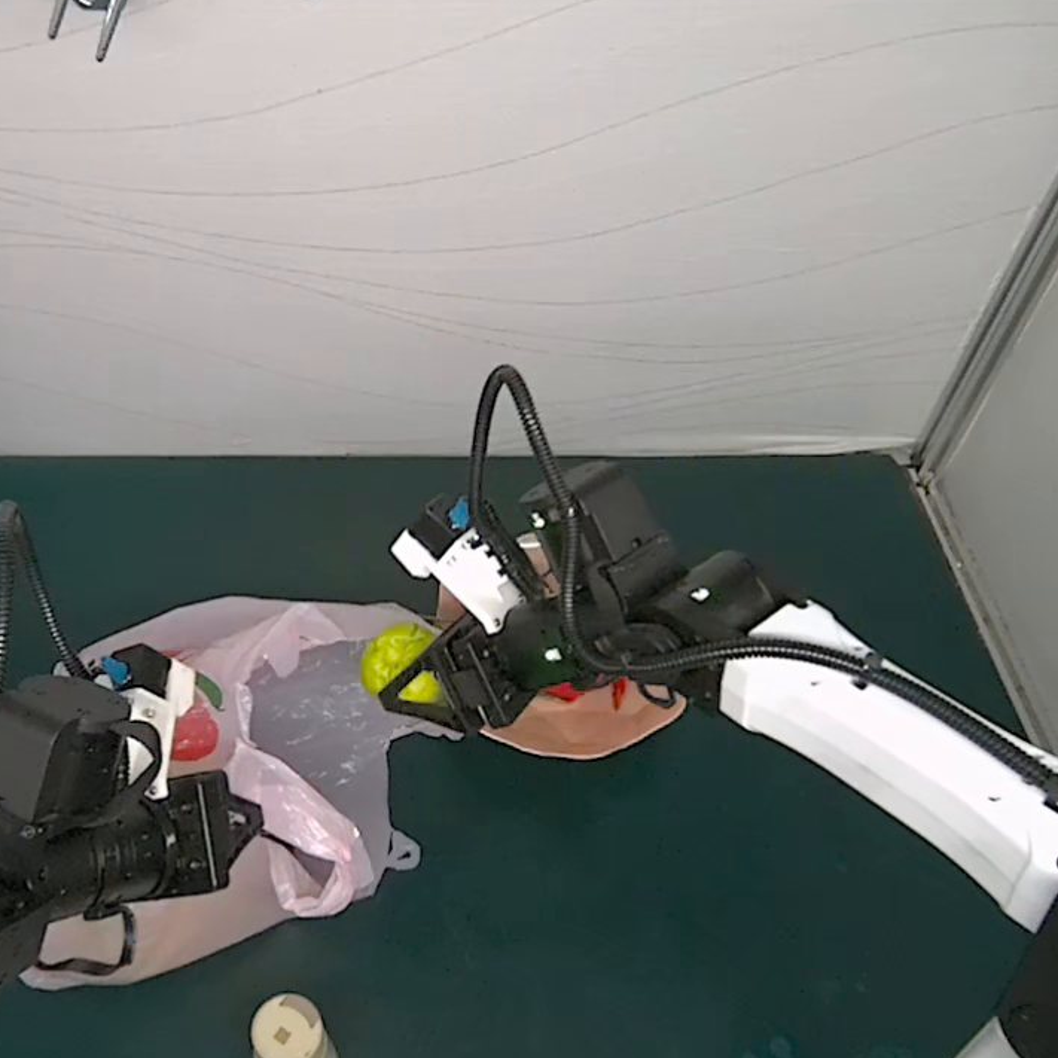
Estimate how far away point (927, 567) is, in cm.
117.2
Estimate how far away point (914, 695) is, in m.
0.521
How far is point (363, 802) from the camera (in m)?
0.964
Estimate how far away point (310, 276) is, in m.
1.095
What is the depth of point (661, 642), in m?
0.589
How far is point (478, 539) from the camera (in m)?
0.720
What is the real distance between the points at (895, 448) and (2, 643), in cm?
111.2
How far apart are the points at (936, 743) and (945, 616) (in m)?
0.700
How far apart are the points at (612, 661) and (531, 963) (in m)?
0.364
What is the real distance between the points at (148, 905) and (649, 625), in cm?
32.7
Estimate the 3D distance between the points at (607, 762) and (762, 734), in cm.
34.8
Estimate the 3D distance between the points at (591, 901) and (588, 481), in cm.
43.9
